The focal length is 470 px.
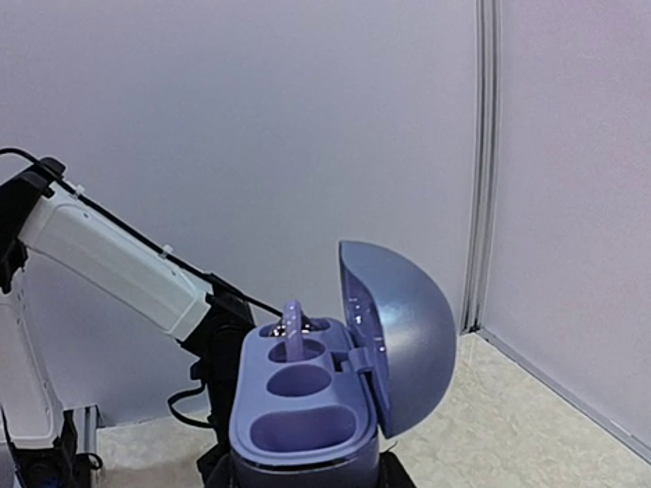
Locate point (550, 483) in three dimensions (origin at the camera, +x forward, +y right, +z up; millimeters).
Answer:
(523, 299, -315)

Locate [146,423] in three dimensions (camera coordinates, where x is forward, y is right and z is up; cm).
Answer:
(66.0, -27.3, -28.0)

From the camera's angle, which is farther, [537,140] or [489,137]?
[489,137]

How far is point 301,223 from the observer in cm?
72.9

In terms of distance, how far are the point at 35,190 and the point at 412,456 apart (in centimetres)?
55.7

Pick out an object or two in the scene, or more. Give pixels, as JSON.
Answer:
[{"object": "open lilac-purple plastic charging case", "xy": [307, 448]}]

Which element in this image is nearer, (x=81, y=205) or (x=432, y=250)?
(x=81, y=205)

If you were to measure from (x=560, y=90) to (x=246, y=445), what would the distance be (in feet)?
2.400

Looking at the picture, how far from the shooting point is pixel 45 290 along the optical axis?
599 mm

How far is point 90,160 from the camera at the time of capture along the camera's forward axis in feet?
1.875

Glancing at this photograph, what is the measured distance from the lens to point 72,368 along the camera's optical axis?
652mm

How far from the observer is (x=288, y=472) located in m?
0.070

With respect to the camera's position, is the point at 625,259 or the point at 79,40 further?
the point at 625,259

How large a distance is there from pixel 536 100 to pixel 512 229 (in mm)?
233

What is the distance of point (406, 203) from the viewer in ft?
2.604

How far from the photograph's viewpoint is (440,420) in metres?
0.664

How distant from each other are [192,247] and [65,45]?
0.338 m

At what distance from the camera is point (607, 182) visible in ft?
1.958
